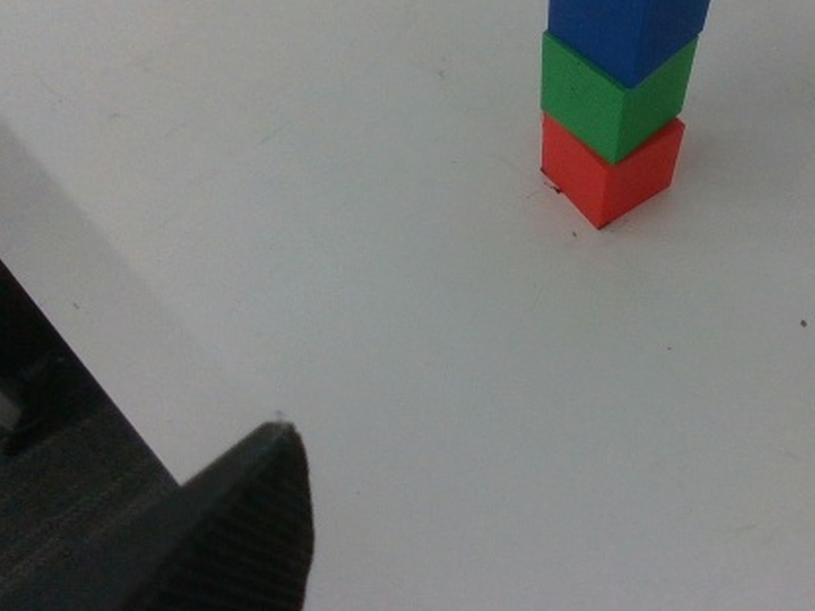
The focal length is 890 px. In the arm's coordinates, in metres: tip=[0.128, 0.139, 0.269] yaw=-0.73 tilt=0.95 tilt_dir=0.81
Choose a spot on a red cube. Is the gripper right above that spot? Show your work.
Red cube: pixel (613, 169)
Where the gripper would land: below the image
Error right in the image ≈ 0.040 m
Error up in the image ≈ 0.232 m
Image right, in the arm's axes = (cos(yaw), sin(yaw)) = (cos(-0.73), sin(-0.73)) = (0.745, -0.667)
Image up, in the arm's axes = (-sin(yaw), cos(yaw)) = (0.667, 0.745)
Move = error right × image right + error up × image up = 0.040 × (0.745, -0.667) + 0.232 × (0.667, 0.745) = (0.185, 0.146) m
Goal = tip + move = (0.128, 0.139) + (0.185, 0.146) = (0.313, 0.285) m
Length of the move = √(0.185² + 0.146²) = 0.236 m
Lined up (within 0.02 m)? 0.236 ≥ 0.02, so no
